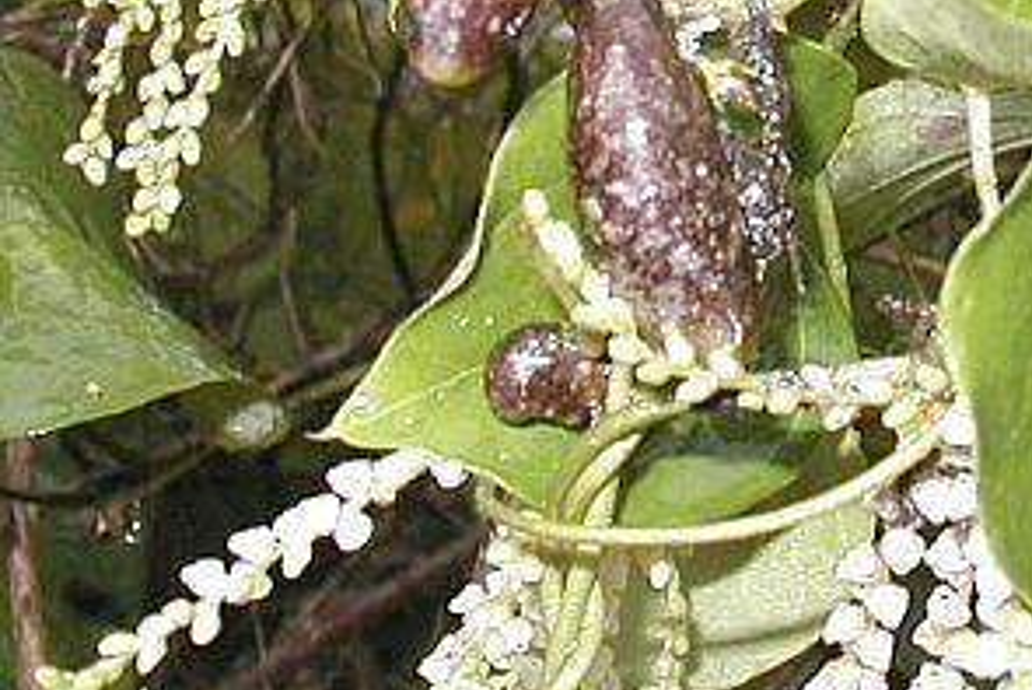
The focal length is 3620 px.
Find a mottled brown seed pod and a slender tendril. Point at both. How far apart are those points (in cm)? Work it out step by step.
Mottled brown seed pod: pixel (655, 169), depth ≈ 35.8 cm
Slender tendril: pixel (729, 527), depth ≈ 39.4 cm
Difference across the image ≈ 3.8 cm
Depth difference = 39.4 - 35.8 = 3.6 cm
Distance = √(difference across the image² + depth difference²) = √(3.8² + 3.6²) = 5.2 cm
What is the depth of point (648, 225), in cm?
35.9
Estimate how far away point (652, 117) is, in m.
0.358
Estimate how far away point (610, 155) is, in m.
0.359
